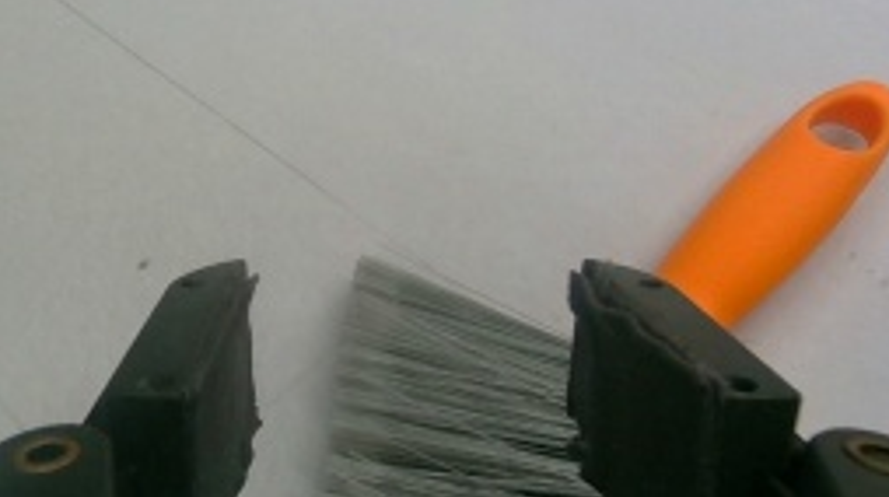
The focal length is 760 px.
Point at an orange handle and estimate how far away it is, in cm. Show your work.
Position in the image: (785, 197)
Edges: (749, 158), (827, 228)
Size in the image = √((827 - 749)² + (228 - 158)²) = 105 px
True size ≈ 2.6 cm
Depth = focal length · true size / size in the image = 760 · 2.6 / 105 = 18.8 cm
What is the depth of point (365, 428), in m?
0.163
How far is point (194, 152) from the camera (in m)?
0.210
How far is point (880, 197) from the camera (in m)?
0.197
